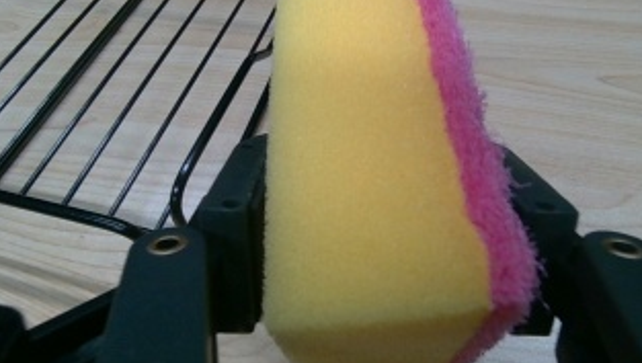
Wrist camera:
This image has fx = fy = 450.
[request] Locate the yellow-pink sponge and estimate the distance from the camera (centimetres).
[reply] [390, 165], 5 cm
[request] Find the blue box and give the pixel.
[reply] I don't see the blue box anywhere in the frame.
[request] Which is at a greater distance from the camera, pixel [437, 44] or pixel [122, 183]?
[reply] Pixel [122, 183], I'd say.
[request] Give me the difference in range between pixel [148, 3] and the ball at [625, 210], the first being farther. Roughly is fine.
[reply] There isn't a ball in this view.
